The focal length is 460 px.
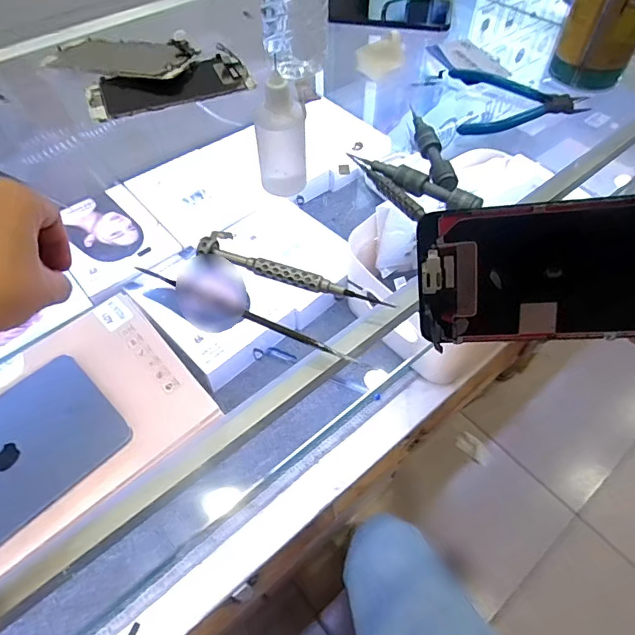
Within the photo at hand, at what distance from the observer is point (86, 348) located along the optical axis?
0.50 metres

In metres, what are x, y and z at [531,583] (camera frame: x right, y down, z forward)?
(0.475, 0.591, 1.031)

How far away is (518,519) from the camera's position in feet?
3.59

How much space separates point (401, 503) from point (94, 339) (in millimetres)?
874

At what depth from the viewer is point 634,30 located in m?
0.38

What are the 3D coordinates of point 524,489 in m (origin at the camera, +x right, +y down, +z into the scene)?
(0.499, 0.415, 1.115)

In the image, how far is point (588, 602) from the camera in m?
0.99

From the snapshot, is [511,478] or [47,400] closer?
[47,400]

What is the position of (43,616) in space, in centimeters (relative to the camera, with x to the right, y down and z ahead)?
(-24.9, 27.2, 42.2)

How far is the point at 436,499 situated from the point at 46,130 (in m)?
1.10

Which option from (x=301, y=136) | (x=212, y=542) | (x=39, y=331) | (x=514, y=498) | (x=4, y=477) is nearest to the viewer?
(x=301, y=136)

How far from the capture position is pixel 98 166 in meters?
0.73

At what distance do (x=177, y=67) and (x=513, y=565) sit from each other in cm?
116.1

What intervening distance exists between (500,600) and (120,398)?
981 millimetres

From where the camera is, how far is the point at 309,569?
38.60 inches

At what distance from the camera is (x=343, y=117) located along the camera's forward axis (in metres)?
0.85

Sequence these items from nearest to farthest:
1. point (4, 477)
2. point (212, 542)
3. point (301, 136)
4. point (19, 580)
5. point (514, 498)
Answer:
1. point (19, 580)
2. point (301, 136)
3. point (4, 477)
4. point (212, 542)
5. point (514, 498)

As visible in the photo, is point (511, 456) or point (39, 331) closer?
point (39, 331)

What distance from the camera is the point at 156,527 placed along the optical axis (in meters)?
0.46

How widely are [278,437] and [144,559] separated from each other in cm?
17.5

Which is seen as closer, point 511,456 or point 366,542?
point 366,542

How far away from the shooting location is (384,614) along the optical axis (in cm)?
52.7

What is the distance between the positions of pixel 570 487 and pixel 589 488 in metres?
0.04
